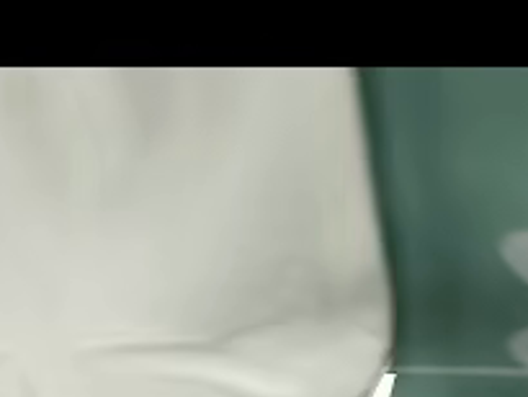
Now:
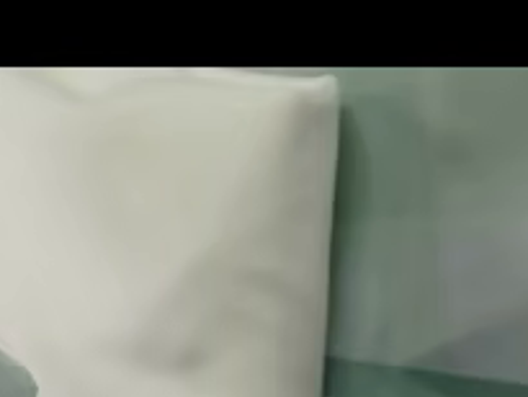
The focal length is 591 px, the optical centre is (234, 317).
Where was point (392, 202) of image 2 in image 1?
out of view
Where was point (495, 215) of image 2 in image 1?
out of view
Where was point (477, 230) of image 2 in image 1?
out of view
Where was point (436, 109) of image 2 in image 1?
out of view
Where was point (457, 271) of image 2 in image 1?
out of view
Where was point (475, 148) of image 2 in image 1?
out of view
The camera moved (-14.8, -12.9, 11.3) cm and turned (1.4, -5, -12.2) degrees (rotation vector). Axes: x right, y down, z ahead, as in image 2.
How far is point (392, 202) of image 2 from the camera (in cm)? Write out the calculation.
Match in image 1: out of view, so can't triangulate
Estimated depth ≈ 14.1 cm
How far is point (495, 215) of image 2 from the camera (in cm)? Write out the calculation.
Match in image 1: out of view, so can't triangulate
Estimated depth ≈ 12.4 cm
